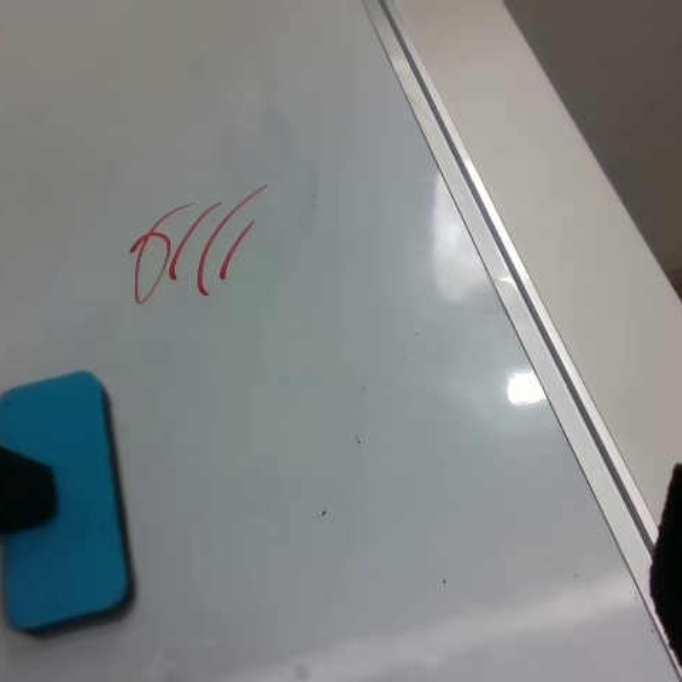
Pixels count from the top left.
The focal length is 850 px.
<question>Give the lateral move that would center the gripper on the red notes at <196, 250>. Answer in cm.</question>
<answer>left 4.7</answer>
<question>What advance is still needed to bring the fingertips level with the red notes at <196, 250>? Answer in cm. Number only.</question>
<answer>36.5</answer>
